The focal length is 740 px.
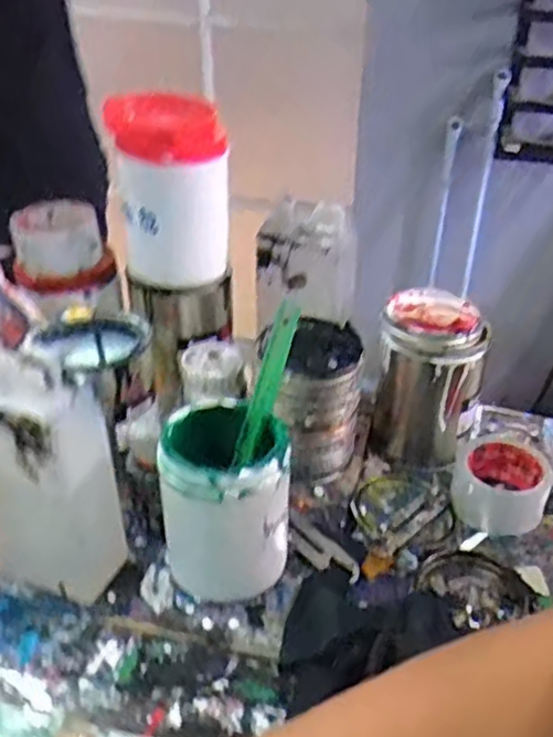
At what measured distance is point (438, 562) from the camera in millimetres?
659

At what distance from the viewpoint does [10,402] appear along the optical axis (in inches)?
20.33

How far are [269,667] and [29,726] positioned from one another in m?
0.178

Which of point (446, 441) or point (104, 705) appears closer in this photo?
point (104, 705)

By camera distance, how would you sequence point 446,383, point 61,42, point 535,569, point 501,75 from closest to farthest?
point 535,569, point 446,383, point 61,42, point 501,75

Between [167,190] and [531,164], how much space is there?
141.4 cm

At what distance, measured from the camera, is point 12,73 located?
132.6 centimetres

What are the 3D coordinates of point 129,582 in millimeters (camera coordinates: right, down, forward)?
(-125, 183, 633)

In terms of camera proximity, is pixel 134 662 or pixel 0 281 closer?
pixel 134 662

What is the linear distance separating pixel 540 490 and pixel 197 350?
1.189 ft

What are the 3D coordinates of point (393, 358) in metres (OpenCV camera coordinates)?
(0.117, -0.009, 0.736)

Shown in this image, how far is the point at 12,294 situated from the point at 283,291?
0.870 feet

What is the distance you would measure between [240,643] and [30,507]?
0.638 ft

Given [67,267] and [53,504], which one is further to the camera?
[67,267]

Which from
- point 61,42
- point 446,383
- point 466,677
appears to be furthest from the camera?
point 61,42

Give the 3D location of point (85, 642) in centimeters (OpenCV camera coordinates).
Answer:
(-15.3, 22.1, 59.6)

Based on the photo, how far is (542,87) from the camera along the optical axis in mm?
1719

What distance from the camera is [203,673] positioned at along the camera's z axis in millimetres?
572

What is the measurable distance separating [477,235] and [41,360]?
1902 millimetres

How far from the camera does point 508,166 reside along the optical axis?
1.886 m

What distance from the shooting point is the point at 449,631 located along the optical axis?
1.965ft

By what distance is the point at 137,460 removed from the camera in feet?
2.122

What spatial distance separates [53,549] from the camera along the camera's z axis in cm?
59.1
